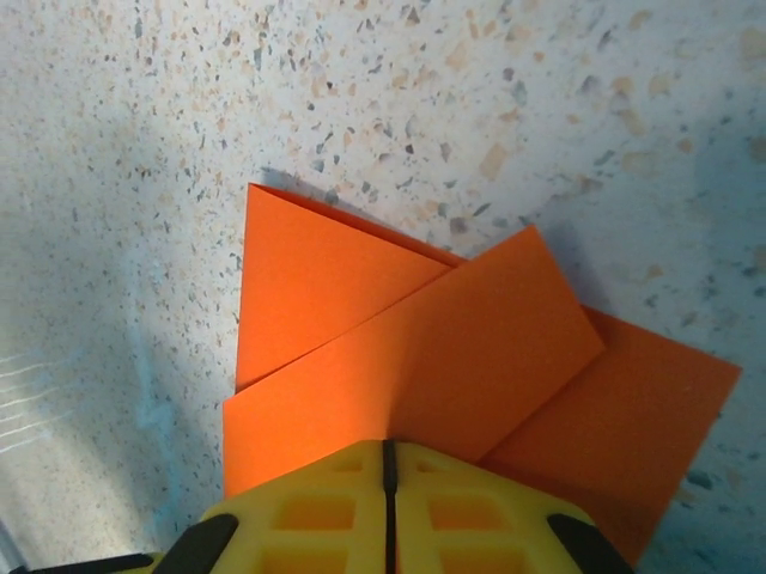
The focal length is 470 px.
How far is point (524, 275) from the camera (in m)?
0.070
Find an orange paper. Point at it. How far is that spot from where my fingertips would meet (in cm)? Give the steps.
Where the fingertips would meet: pixel (391, 465), depth ≈ 9.3 cm
Orange paper: pixel (456, 358), depth ≈ 7.9 cm
Ahead = object depth − fingertip depth = 7.9 − 9.3 = -1.4 cm
Right of the fingertips ≈ 1.1 cm
Down from the fingertips ≈ -2.3 cm
Total distance = √(ahead² + right² + down²) = √((-1.4)² + 1.1² + (-2.3)²) = 2.9 cm
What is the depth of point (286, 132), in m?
0.098
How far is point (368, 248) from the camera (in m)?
0.087
